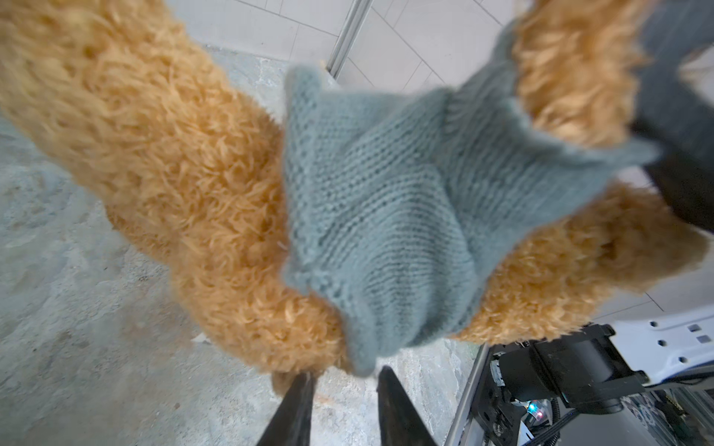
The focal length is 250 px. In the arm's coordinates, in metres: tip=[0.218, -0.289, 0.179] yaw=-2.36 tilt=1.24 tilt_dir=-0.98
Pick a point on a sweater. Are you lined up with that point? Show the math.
Sweater: at (386, 193)
Where the gripper would land, going straight down: (244, 433)
Offset right in the image ~ -0.018 m (measured in the arm's xy plane; from this camera angle, the point appears right of the landing spot)
Offset up in the image ~ 0.027 m
Image right, in the arm's axes = (cos(yaw), sin(yaw)) = (cos(-2.36), sin(-2.36)) = (-0.710, -0.704)
Image up, in the arm's axes = (-sin(yaw), cos(yaw)) = (0.704, -0.710)
Move = offset right * image right + offset up * image up = -0.018 * (-0.710, -0.704) + 0.027 * (0.704, -0.710) = (0.032, -0.006) m
Target = tip + move = (0.218, -0.289) + (0.032, -0.006) = (0.250, -0.295) m
Distance to move = sqrt(0.032**2 + (-0.006)**2) = 0.033 m
Lined up (within 0.02 m)? 0.033 >= 0.02, so no
